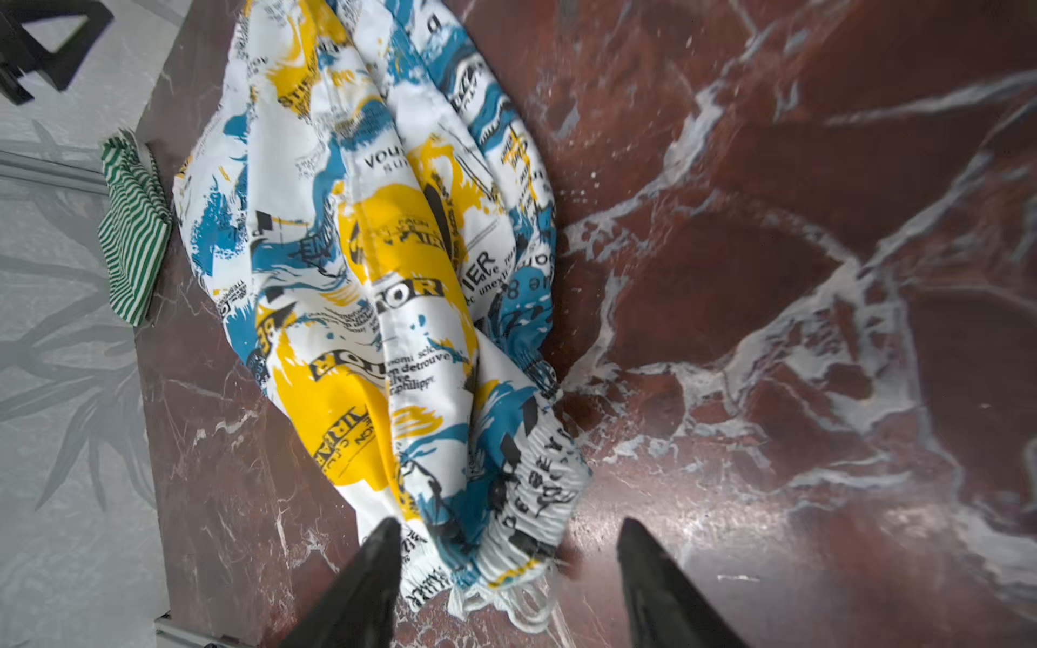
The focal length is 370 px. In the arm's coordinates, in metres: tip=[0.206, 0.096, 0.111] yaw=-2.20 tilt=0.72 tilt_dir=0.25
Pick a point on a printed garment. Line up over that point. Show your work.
Printed garment: pixel (365, 203)
Where the gripper would land: (572, 470)
Error right in the image ≈ -0.112 m
Error up in the image ≈ 0.106 m
Image right, in the arm's axes = (cos(yaw), sin(yaw)) = (cos(-2.20), sin(-2.20)) = (-0.589, -0.808)
Image up, in the arm's axes = (-sin(yaw), cos(yaw)) = (0.808, -0.589)
Move = error right · image right + error up · image up = -0.112 · (-0.589, -0.808) + 0.106 · (0.808, -0.589) = (0.152, 0.028) m
Target = tip + move = (0.206, 0.096) + (0.152, 0.028) = (0.358, 0.124) m
Distance to move = √(0.152² + 0.028²) = 0.155 m
Lined up already (within 0.02 m)? 0.155 ≥ 0.02, so no
